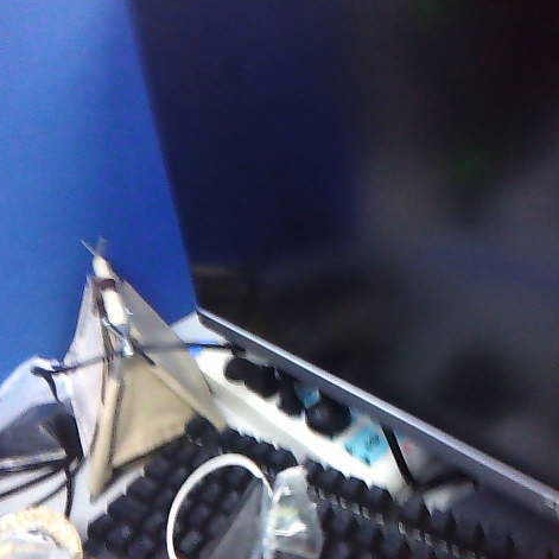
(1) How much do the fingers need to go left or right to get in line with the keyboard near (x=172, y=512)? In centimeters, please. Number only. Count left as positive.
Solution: +9.6
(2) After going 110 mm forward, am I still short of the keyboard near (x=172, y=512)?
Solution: Yes
